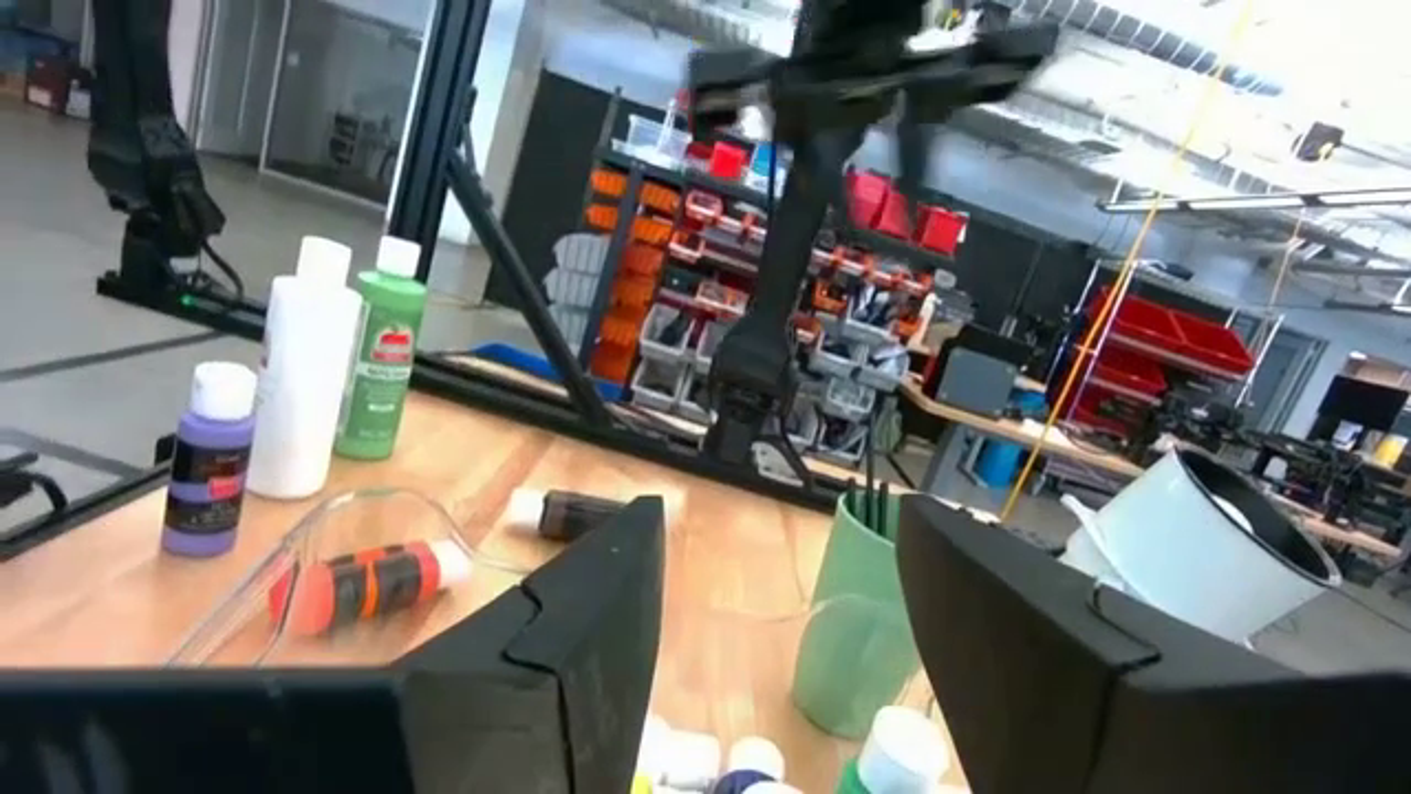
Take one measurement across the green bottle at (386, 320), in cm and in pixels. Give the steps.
Actual size ~ 16.3 cm
Edge pixels: (371, 460), (396, 238)
Size in the image = sqrt((396 - 371)**2 + (460 - 238)**2) = 223 px
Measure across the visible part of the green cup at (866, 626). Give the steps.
Actual size ~ 13.7 cm
Edge pixels: (839, 736), (898, 498)
Size in the image = sqrt((898 - 839)**2 + (736 - 498)**2) = 245 px
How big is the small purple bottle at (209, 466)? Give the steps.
Actual size ~ 10.3 cm
Edge pixels: (195, 555), (226, 363)
Size in the image = sqrt((226 - 195)**2 + (555 - 363)**2) = 194 px
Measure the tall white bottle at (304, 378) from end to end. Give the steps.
Actual size ~ 16.4 cm
Edge pixels: (286, 497), (326, 238)
Size in the image = sqrt((326 - 286)**2 + (497 - 238)**2) = 262 px
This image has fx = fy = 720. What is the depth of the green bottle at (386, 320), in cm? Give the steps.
Depth = focal length * actual size / size in the image = 720 * 16.3 / 223 = 52.6 cm
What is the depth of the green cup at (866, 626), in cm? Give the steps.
Depth = focal length * actual size / size in the image = 720 * 13.7 / 245 = 40.3 cm
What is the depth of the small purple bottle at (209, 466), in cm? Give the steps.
Depth = focal length * actual size / size in the image = 720 * 10.3 / 194 = 38.2 cm
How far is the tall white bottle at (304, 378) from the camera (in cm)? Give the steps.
Depth = focal length * actual size / size in the image = 720 * 16.4 / 262 = 45.1 cm
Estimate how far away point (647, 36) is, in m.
4.038
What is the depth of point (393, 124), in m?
4.495
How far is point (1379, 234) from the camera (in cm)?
375.3
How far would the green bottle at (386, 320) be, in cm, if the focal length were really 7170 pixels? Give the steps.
Depth = focal length * actual size / size in the image = 7170 * 16.3 / 223 = 524.1 cm
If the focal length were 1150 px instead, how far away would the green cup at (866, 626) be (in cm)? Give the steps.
Depth = focal length * actual size / size in the image = 1150 * 13.7 / 245 = 64.3 cm
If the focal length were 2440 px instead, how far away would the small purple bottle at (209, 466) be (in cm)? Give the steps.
Depth = focal length * actual size / size in the image = 2440 * 10.3 / 194 = 129.5 cm
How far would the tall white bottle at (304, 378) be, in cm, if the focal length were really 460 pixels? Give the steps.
Depth = focal length * actual size / size in the image = 460 * 16.4 / 262 = 28.8 cm
